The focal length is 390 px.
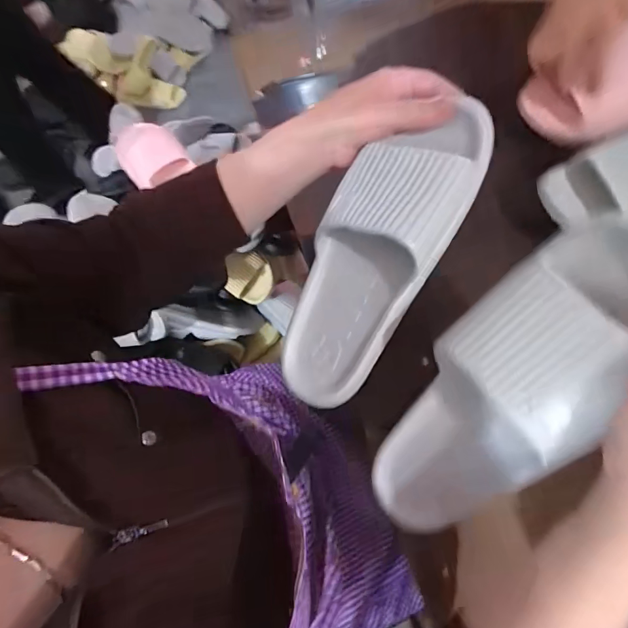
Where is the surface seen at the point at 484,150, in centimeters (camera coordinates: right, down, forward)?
(13.7, -12.9, 31.0)

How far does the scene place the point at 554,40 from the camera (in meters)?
0.44

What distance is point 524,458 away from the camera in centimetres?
26.8

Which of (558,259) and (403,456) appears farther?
(403,456)

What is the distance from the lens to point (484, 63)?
73.6 cm

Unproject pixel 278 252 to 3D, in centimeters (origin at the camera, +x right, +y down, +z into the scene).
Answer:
(-7.4, -13.2, 85.9)

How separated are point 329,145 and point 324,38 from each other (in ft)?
3.71

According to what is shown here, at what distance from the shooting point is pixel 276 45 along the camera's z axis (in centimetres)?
152.3

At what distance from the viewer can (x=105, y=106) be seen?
1453mm

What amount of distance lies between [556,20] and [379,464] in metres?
0.51

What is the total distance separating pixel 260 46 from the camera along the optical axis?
156.8 cm

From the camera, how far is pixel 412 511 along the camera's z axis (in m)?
0.31

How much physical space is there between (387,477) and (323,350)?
12.7 centimetres

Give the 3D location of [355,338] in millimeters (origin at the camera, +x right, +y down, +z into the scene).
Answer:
(39, 23, 355)

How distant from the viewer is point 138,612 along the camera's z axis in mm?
176

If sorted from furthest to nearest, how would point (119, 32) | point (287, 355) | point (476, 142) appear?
point (119, 32), point (287, 355), point (476, 142)

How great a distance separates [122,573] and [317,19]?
1591 millimetres

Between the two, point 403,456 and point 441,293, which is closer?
point 403,456

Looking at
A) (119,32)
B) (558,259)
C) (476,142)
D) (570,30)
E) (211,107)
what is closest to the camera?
(558,259)

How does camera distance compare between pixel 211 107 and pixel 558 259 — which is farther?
pixel 211 107

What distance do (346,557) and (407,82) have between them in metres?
0.55

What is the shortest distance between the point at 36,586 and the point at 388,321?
0.28m

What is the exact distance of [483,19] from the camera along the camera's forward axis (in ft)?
2.14
